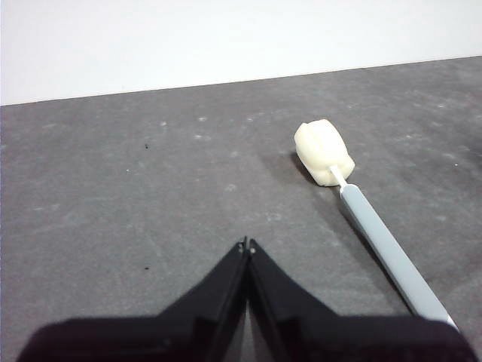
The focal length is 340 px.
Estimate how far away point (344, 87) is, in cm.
69.1
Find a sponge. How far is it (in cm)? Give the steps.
Pixel: (320, 145)
Opposite edges: (303, 163), (342, 141)
Apparent span = √((342 − 303)² + (163 − 141)²) = 45 px
Real span ≈ 5.0 cm
Depth = focal length × real span / apparent span = 340 × 5.0 / 45 = 37.8 cm
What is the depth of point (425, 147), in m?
0.467
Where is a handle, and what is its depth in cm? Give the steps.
Pixel: (412, 286)
Opposite edges: (385, 267), (404, 253)
Apparent span = √((404 − 385)² + (267 − 253)²) = 24 px
Real span ≈ 1.9 cm
Depth = focal length × real span / apparent span = 340 × 1.9 / 24 = 26.9 cm
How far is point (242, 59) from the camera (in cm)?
72.1
